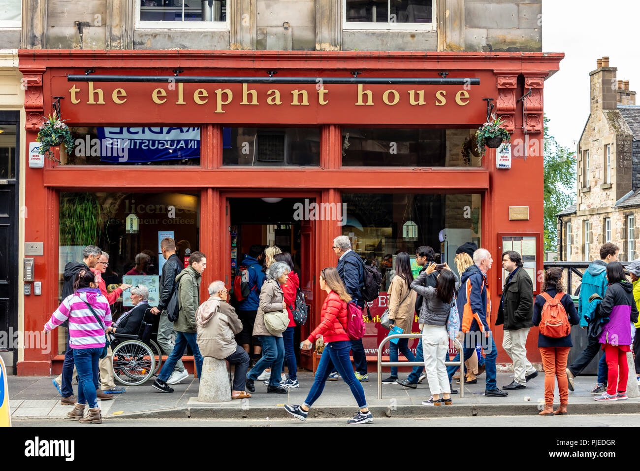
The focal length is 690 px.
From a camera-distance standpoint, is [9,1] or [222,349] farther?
[9,1]

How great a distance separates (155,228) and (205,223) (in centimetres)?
94

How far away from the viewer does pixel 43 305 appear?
11.2 m

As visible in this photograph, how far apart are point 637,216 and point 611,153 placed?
5.29 meters

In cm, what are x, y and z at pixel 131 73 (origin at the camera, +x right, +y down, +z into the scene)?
(-310, -266, 1130)

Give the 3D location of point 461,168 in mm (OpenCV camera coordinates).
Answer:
(2380, -1134, 11602)

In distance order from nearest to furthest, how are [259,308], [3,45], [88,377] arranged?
1. [88,377]
2. [259,308]
3. [3,45]

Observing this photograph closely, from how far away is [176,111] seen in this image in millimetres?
11328

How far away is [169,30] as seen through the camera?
11539 mm

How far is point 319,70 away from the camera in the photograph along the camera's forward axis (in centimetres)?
1130

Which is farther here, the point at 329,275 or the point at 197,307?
the point at 197,307

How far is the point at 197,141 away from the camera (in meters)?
11.5

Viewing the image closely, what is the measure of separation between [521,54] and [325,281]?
577 cm

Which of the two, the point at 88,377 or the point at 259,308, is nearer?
the point at 88,377

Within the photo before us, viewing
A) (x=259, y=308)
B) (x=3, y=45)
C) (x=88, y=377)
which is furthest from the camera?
(x=3, y=45)

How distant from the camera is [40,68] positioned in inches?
439

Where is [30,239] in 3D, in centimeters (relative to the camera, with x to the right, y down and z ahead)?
(-474, 6, 1127)

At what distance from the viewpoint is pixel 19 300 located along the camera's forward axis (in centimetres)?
1134

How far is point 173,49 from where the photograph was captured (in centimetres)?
1141

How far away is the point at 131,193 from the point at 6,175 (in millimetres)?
2108

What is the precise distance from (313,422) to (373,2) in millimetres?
7143

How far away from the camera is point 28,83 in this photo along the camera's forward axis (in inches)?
438

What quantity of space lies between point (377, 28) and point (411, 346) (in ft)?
17.6
